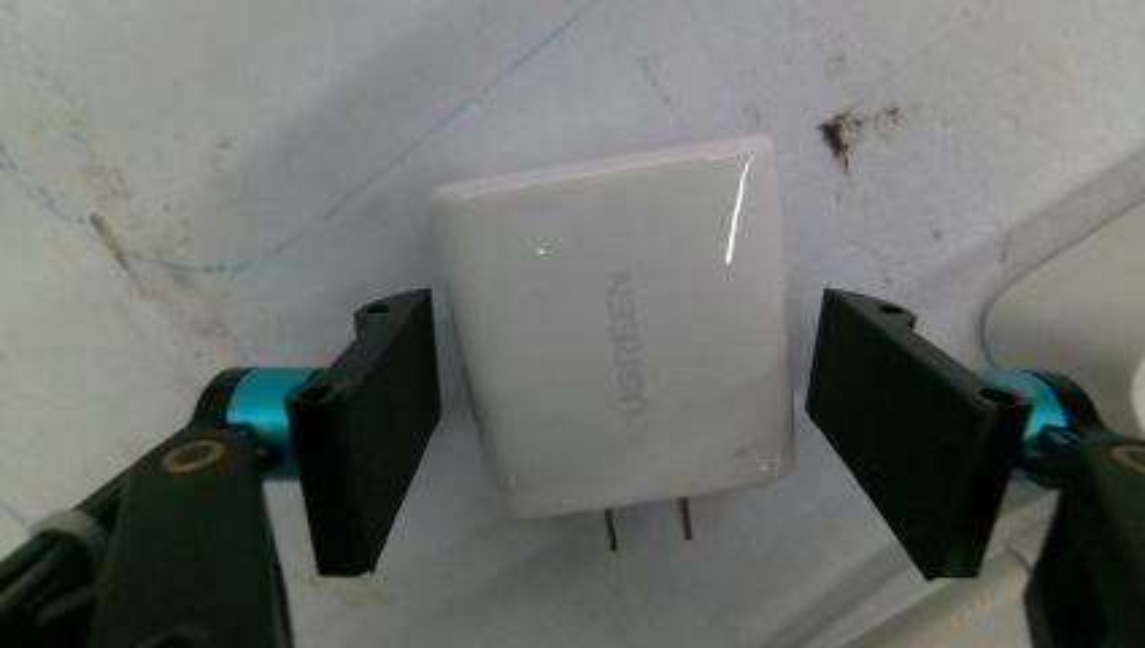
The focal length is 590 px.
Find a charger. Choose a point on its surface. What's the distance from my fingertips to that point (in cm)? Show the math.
Where the fingertips would meet: at (622, 363), depth ≈ 11.4 cm
Charger: at (614, 346), depth ≈ 7.8 cm
Forward = object depth − fingertip depth = 7.8 − 11.4 = -3.6 cm
Right of the fingertips ≈ -0.4 cm
Down from the fingertips ≈ -0.4 cm
Distance = √(forward² + right² + down²) = √((-3.6)² + (-0.4)² + (-0.4)²) = 3.6 cm
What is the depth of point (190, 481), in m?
0.060
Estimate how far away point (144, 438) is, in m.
0.112
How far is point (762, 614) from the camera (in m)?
0.123
